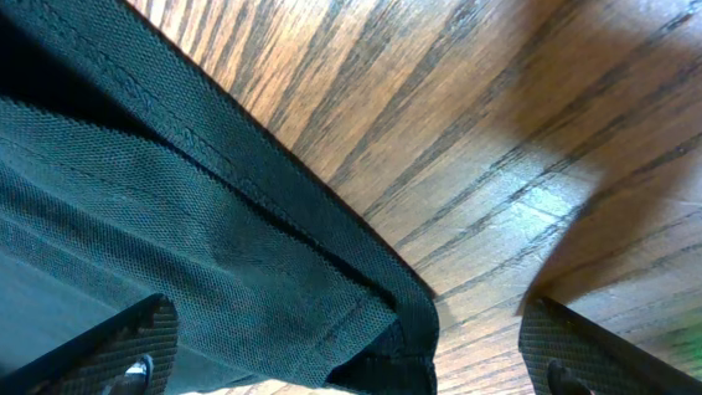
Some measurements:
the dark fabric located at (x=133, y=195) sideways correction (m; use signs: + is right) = -0.056
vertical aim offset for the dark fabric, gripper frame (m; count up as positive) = 0.022
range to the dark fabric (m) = 0.103
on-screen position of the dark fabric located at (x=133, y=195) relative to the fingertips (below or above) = above
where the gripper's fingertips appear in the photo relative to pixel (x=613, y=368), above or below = above
